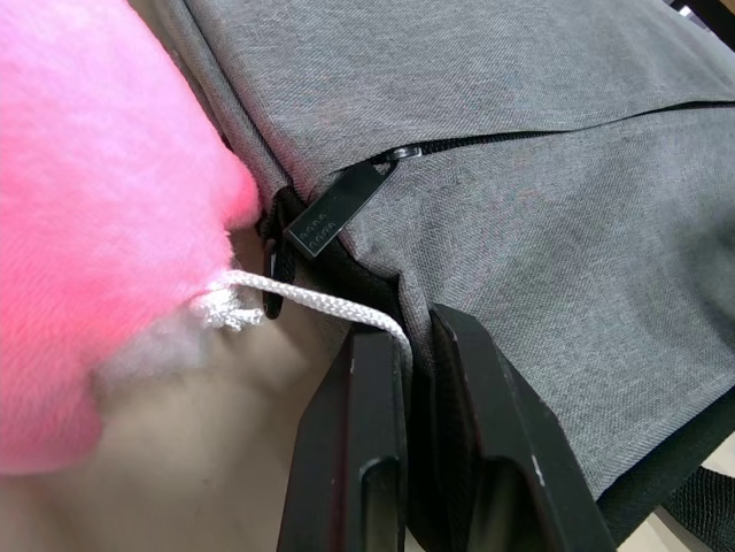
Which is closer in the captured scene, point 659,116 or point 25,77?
point 25,77

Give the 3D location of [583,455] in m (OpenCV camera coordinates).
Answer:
(0.046, 0.038, 0.095)

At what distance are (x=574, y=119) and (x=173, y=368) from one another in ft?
0.452

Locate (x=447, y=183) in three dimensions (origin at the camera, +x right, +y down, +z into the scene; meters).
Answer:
(0.020, -0.023, 0.113)

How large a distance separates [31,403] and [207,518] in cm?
4.5

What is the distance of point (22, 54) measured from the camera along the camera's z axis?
70 millimetres

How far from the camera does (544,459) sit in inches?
2.40

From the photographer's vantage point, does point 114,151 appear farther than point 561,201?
No

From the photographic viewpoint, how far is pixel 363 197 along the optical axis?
0.330 feet

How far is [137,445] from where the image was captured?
0.307ft

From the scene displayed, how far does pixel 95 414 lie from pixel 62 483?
0.014 m

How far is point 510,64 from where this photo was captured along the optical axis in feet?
0.453

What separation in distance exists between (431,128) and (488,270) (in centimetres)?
3.9

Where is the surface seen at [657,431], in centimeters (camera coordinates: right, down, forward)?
(6.8, 3.7, 10.5)

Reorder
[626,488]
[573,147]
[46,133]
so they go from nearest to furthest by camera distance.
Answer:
[46,133], [626,488], [573,147]

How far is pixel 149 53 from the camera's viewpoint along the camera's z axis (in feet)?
0.301

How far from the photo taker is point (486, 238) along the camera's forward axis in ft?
0.371

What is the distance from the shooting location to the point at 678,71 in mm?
186

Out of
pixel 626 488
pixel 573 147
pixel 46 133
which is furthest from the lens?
pixel 573 147

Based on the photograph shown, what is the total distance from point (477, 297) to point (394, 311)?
0.026m

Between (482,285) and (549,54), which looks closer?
(482,285)

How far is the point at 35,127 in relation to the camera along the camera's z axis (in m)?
0.068

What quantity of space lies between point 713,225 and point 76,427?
0.189m
